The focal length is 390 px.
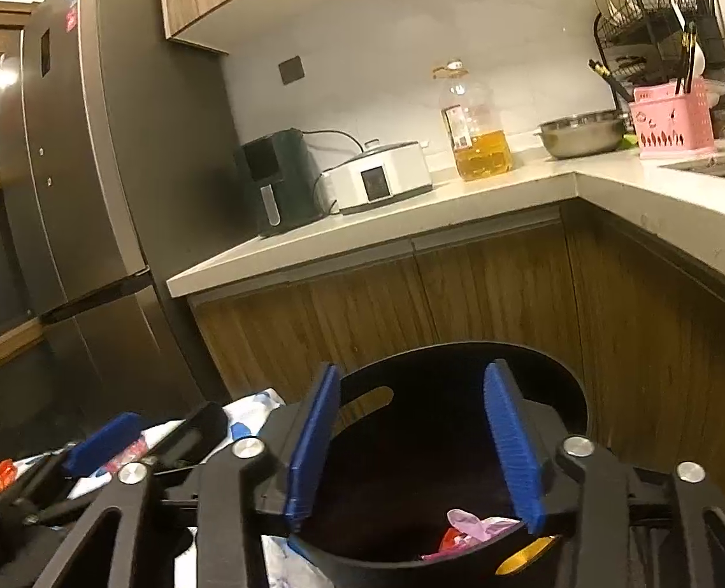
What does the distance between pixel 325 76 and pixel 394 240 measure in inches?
31.41

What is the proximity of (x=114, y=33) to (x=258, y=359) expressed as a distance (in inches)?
39.51

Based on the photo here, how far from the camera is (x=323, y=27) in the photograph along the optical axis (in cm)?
113.6

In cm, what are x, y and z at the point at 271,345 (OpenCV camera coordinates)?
(-22.0, 12.5, 93.1)

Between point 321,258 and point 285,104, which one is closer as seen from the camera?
point 321,258

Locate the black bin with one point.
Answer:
[566,403]

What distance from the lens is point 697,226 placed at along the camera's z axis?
21.8cm

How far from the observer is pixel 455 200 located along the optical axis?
0.687 meters

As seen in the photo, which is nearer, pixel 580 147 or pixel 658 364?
pixel 658 364

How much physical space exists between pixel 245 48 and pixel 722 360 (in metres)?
1.595

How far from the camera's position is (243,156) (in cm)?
111.4

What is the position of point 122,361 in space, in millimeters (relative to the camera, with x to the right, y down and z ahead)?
(-677, 192, 943)

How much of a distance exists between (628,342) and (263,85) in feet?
4.507

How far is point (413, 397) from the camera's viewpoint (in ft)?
1.169

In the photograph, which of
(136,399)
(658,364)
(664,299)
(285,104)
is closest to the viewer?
(664,299)

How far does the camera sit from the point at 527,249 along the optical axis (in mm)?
697

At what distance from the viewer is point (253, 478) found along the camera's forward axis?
0.246 feet

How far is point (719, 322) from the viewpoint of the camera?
24.1cm
